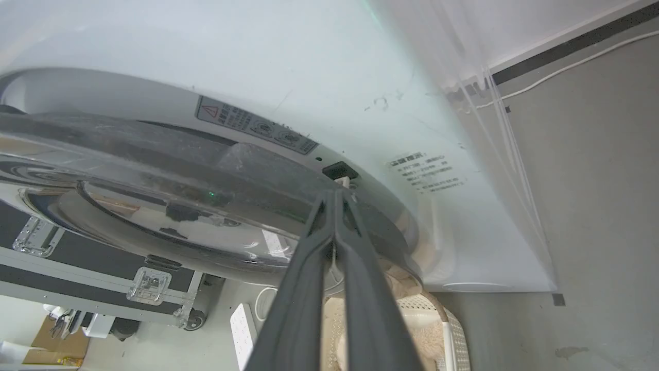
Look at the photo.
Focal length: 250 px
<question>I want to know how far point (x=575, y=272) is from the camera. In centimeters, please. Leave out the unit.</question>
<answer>42</answer>
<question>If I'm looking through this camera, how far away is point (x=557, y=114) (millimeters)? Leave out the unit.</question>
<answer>563</answer>
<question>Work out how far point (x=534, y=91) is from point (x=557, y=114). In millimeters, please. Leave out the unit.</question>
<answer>96</answer>
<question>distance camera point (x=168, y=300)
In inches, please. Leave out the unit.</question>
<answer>36</answer>
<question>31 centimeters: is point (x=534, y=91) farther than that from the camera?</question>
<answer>yep</answer>
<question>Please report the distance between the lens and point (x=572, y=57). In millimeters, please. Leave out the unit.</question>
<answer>571</answer>
